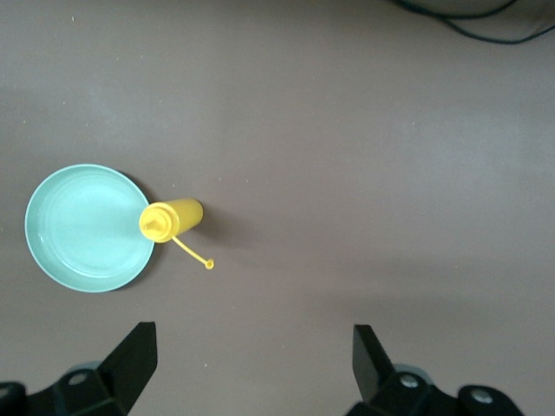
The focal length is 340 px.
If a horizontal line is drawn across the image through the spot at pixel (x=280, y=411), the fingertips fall above it.
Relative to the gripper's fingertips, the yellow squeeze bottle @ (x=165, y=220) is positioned 0.119 meters to the left, 0.021 meters up and 0.228 meters forward.
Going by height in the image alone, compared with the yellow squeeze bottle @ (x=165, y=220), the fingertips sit lower.
